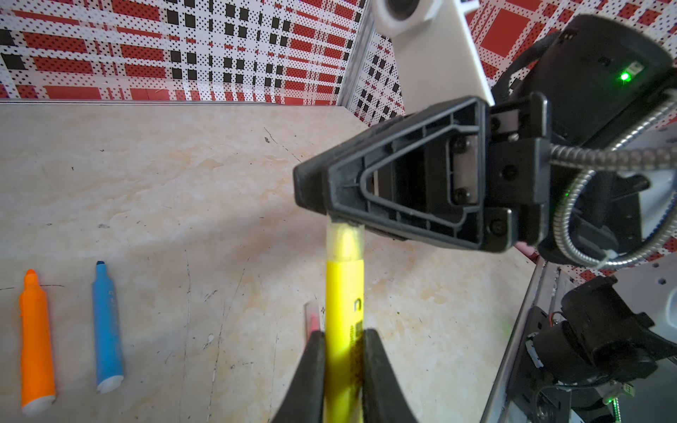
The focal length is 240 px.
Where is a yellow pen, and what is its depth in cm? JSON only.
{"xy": [344, 293], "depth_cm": 8.5}
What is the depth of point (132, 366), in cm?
20.5
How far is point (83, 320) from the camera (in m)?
0.215
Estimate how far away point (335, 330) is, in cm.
8.4
